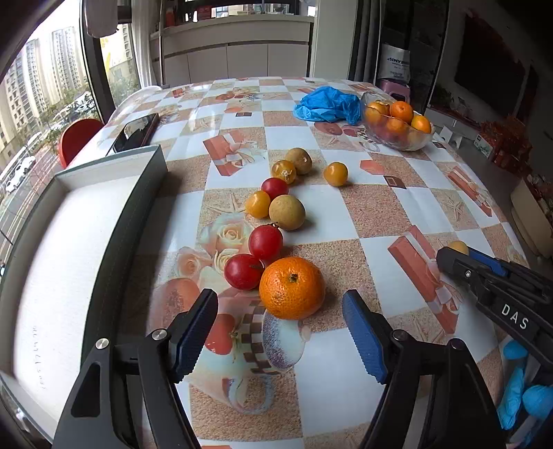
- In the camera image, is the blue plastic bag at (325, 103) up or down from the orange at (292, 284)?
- Up
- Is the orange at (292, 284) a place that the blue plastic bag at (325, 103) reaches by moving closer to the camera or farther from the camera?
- Closer
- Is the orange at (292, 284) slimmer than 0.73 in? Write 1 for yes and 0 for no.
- 0
